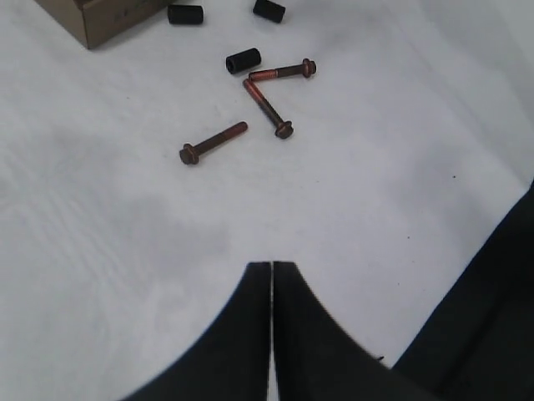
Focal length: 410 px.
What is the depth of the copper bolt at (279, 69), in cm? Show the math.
Real size ~ 6.8 cm
Endpoints: (253, 71), (316, 67)
Size in pixels = sqrt((316 - 253)**2 + (71 - 67)**2) = 63 px
Depth = focal length * real size / size in pixels = 410 * 6.8 / 63 = 44.3 cm
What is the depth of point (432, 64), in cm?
50.2
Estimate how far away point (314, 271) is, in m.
0.360
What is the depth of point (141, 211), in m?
0.341
